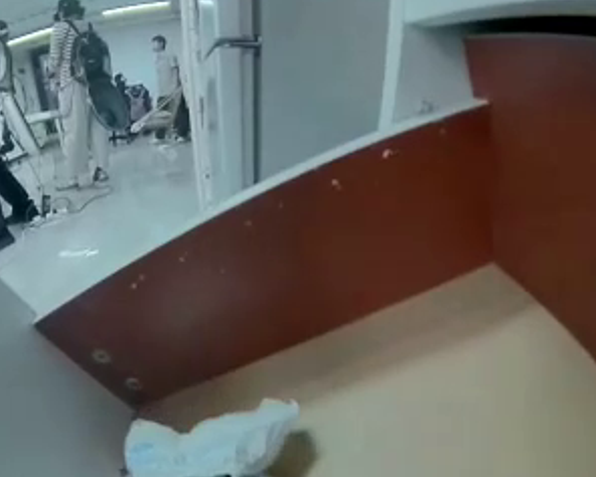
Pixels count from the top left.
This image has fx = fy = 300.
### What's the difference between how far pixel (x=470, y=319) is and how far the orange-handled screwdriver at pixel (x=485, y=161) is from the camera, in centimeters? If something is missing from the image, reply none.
none

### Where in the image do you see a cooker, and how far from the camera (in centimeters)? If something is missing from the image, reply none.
none

